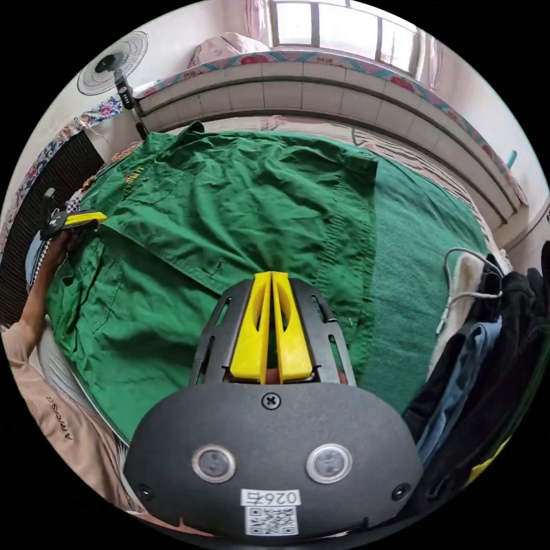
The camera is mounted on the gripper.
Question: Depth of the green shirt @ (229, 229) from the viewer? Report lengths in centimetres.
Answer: ~24.0 cm

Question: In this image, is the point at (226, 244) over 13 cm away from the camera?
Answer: yes

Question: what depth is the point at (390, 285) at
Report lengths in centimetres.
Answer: ~21.3 cm

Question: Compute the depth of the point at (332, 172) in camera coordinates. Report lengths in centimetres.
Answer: ~28.5 cm

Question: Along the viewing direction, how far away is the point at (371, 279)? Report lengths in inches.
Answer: ~8.5 in

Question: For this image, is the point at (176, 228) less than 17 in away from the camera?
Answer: yes

